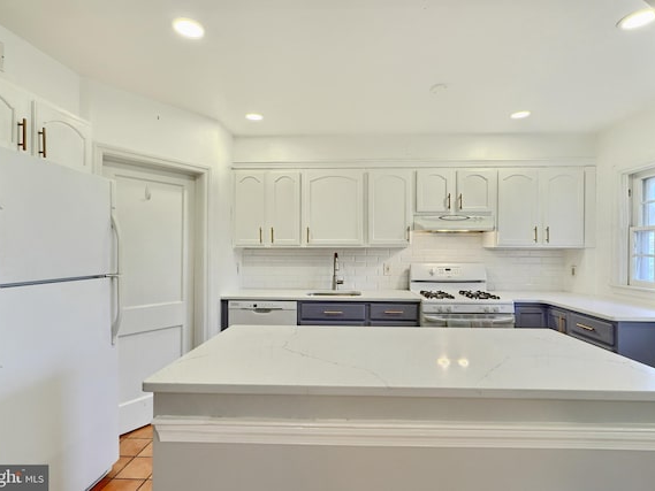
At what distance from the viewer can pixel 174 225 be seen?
2740 mm

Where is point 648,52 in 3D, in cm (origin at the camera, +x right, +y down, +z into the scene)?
(179, -108, 180)

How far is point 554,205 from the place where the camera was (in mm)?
3099

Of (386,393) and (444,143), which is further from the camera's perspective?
(444,143)

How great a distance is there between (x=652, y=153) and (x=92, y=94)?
4040mm

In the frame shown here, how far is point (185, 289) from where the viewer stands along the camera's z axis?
2.79 m

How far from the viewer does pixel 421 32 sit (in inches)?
66.1

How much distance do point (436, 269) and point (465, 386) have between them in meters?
2.61

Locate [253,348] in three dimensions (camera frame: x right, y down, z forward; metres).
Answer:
(-0.27, 0.38, 1.21)

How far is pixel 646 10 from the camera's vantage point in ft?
4.83

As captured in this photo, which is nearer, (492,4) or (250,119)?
(492,4)

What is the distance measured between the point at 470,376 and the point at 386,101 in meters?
2.11

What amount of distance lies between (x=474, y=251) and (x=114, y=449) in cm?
331

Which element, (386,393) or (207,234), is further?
(207,234)

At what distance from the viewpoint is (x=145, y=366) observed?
101 inches

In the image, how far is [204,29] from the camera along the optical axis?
1.70 m

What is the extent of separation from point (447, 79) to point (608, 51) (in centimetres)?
85

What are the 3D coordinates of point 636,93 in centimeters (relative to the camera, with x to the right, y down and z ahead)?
(218, -107, 229)

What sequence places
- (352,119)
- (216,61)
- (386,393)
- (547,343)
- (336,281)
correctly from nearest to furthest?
(386,393)
(547,343)
(216,61)
(352,119)
(336,281)

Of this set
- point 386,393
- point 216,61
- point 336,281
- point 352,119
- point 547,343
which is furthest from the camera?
point 336,281

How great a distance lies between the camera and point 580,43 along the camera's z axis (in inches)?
68.3

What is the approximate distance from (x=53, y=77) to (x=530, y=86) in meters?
3.01

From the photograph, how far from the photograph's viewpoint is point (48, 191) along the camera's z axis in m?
1.50
